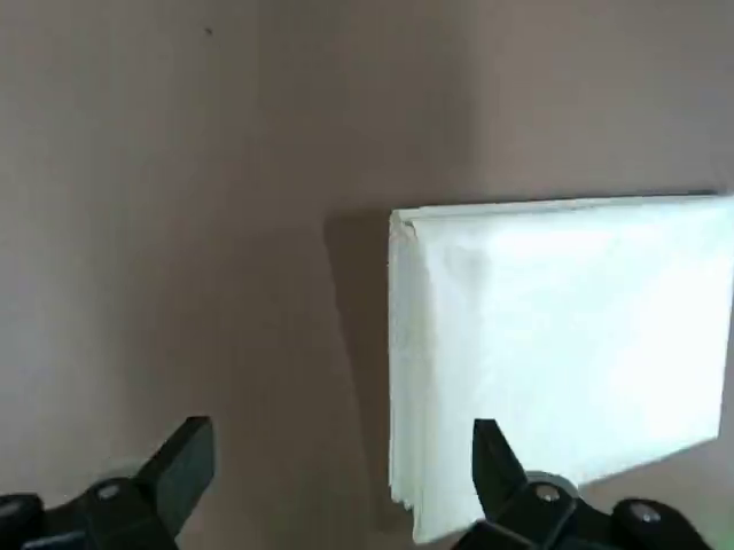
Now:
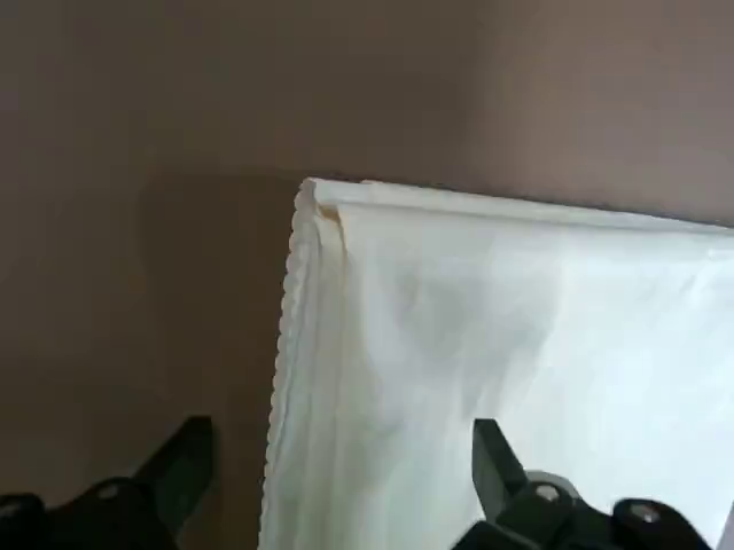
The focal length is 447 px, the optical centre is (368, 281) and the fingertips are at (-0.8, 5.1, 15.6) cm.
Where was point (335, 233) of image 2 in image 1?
[412, 235]
